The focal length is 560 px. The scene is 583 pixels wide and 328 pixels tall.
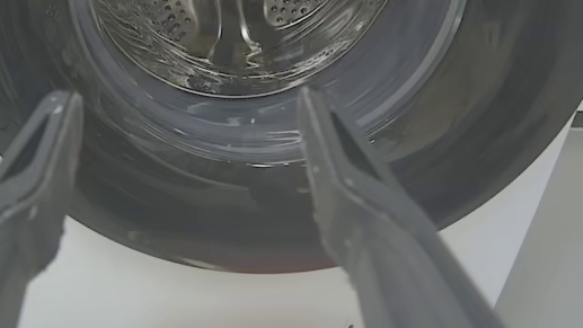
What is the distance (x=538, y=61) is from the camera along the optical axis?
43.6cm

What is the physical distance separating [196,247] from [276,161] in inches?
4.13

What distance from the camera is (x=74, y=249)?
54.6cm

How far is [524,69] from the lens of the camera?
44.0 cm

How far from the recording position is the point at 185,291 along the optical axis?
1.979 feet

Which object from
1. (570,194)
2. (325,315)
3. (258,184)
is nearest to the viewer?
(258,184)

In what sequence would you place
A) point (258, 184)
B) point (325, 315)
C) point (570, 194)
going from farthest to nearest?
point (570, 194)
point (325, 315)
point (258, 184)

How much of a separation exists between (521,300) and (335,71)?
0.535 metres

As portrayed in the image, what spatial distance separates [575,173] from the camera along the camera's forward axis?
3.938 ft

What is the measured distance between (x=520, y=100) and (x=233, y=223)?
25.1 centimetres

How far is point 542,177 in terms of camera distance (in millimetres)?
592

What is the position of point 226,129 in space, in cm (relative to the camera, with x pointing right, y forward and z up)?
(-6.1, 51.7, 3.2)

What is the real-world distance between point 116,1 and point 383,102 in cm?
24.5

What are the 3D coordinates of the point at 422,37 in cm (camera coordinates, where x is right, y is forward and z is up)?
(11.0, 48.6, 10.8)

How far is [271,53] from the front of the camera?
52.3 cm

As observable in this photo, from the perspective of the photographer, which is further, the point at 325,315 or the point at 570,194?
the point at 570,194

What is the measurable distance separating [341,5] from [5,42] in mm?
292

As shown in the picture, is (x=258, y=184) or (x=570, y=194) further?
(x=570, y=194)

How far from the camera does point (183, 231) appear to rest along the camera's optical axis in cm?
49.9

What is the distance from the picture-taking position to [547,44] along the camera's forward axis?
1.408 feet

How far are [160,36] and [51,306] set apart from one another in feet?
1.033

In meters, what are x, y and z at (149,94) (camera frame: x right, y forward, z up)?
(-0.131, 0.500, 0.063)
